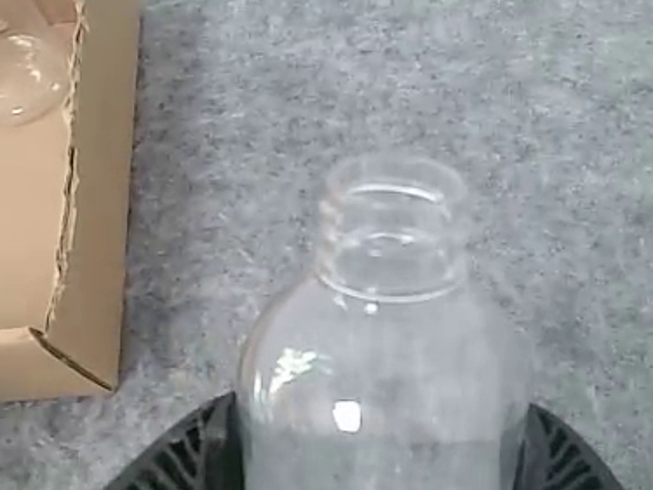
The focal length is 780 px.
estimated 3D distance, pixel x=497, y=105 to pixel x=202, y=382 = 151 mm
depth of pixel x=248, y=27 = 337 mm
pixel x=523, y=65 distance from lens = 309 mm
